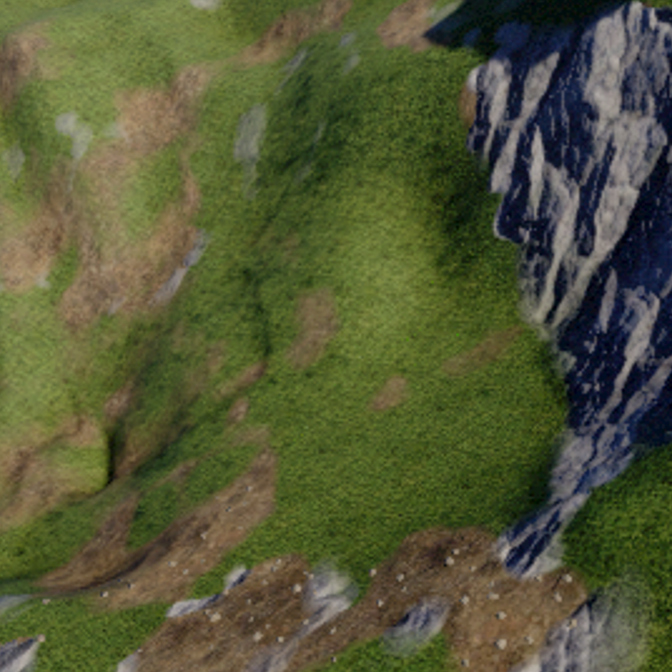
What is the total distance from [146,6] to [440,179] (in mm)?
29278

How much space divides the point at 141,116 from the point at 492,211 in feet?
85.8

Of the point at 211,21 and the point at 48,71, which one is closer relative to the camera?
the point at 48,71

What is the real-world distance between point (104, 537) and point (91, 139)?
27268mm

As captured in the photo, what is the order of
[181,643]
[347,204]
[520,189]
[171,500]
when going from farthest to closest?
[347,204], [520,189], [171,500], [181,643]

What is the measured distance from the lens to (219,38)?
180 feet

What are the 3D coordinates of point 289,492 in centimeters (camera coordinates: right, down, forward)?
(-178, 598, 2931)

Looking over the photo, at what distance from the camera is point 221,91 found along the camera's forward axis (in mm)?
49974

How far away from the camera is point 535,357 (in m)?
30.2

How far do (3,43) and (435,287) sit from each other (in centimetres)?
3689

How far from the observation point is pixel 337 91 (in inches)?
1709

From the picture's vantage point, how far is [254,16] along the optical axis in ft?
180

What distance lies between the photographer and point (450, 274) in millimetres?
35816

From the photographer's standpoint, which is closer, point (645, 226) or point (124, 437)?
point (645, 226)

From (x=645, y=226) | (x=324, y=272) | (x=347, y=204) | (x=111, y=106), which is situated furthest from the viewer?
(x=111, y=106)

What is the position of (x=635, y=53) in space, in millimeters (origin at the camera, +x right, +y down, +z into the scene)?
(10786, -9908, 31428)

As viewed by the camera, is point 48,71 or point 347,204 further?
point 48,71

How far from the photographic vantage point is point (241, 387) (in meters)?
36.2

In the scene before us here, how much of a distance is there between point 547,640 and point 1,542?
2708 cm

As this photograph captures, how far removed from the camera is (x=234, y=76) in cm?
5060

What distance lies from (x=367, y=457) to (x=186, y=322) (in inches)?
627

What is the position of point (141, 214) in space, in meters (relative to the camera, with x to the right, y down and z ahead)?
(-11.53, -6.78, 48.29)

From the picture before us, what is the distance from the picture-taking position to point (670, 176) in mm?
29360
